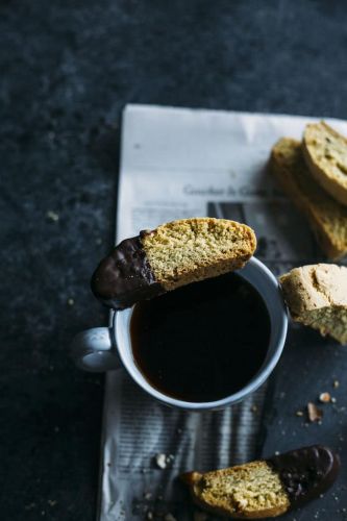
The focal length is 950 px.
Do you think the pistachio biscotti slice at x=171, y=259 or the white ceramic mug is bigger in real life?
Between the pistachio biscotti slice at x=171, y=259 and the white ceramic mug, the physically larger object is the white ceramic mug.
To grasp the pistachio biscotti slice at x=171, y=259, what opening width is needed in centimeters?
A gripper closing on the pistachio biscotti slice at x=171, y=259 needs an opening of about 2.9 centimetres.
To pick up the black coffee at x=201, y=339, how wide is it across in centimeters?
The span of the black coffee at x=201, y=339 from edge to edge is 7.0 centimetres.
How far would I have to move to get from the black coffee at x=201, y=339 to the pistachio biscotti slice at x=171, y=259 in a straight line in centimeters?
A straight line from the black coffee at x=201, y=339 to the pistachio biscotti slice at x=171, y=259 would be 4.6 centimetres long.
